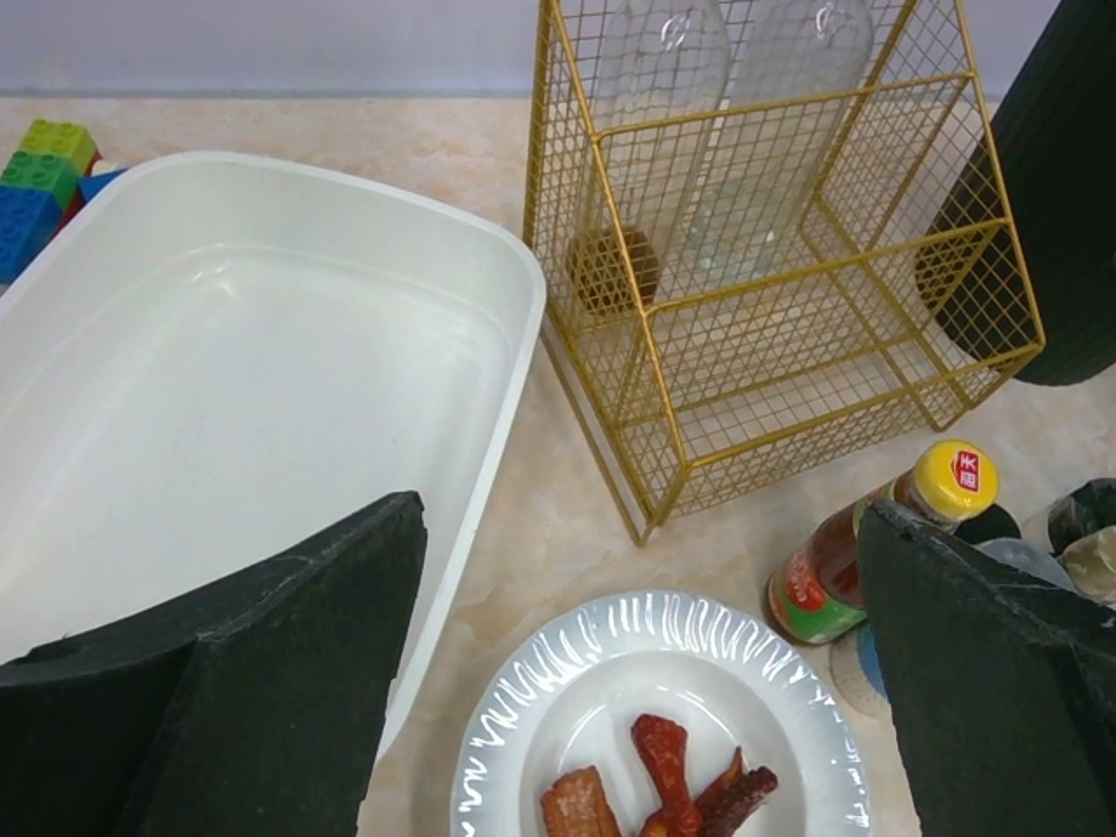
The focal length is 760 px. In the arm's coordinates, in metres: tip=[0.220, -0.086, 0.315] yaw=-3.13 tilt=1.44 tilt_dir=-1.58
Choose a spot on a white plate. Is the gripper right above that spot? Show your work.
White plate: pixel (660, 653)
Spot straight below the gripper: (542, 748)
Gap right in the picture ≈ 0.061 m
Gap up in the picture ≈ 0.049 m
Picture right, in the arm's axes = (cos(yaw), sin(yaw)) = (cos(-3.13), sin(-3.13)) = (-1.000, -0.012)
Picture up, in the arm's axes = (-sin(yaw), cos(yaw)) = (0.012, -1.000)
Move = gap right × picture right + gap up × picture up = 0.061 × (-1.000, -0.012) + 0.049 × (0.012, -1.000) = (-0.060, -0.050) m
Goal = tip + move = (0.220, -0.086) + (-0.060, -0.050) = (0.160, -0.136) m
Distance to move = √((-0.060)² + (-0.050)²) = 0.078 m
Lined up (within 0.02 m)? 0.078 ≥ 0.02, so no
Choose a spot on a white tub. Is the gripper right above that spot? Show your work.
White tub: pixel (243, 365)
Spot straight below the gripper: (542, 748)
Gap right in the picture ≈ -0.207 m
Gap up in the picture ≈ 0.225 m
Picture right, in the arm's axes = (cos(yaw), sin(yaw)) = (cos(-3.13), sin(-3.13)) = (-1.000, -0.012)
Picture up, in the arm's axes = (-sin(yaw), cos(yaw)) = (0.012, -1.000)
Move = gap right × picture right + gap up × picture up = -0.207 × (-1.000, -0.012) + 0.225 × (0.012, -1.000) = (0.210, -0.223) m
Goal = tip + move = (0.220, -0.086) + (0.210, -0.223) = (0.430, -0.309) m
Distance to move = √(0.210² + (-0.223)²) = 0.306 m
Lined up (within 0.02 m)? 0.306 ≥ 0.02, so no
